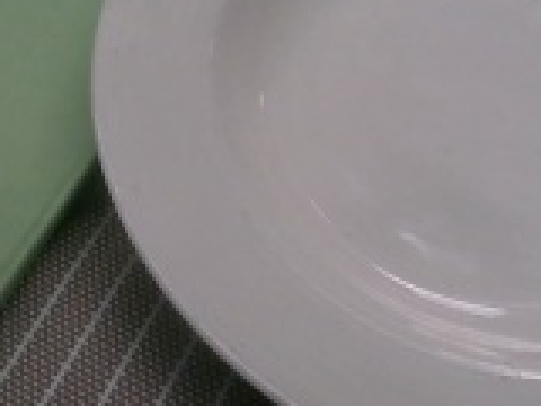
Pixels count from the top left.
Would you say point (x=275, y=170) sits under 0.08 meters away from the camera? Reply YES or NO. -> NO.
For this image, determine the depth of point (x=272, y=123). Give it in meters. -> Estimated at 0.206 meters.
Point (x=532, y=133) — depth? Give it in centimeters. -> It's about 21.6 centimeters away.
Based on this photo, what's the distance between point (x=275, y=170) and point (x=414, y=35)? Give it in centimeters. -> Looks like 6.5 centimeters.
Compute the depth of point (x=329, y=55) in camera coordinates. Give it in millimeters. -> 220 millimeters or so.
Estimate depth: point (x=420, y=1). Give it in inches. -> Close to 9.1 inches.
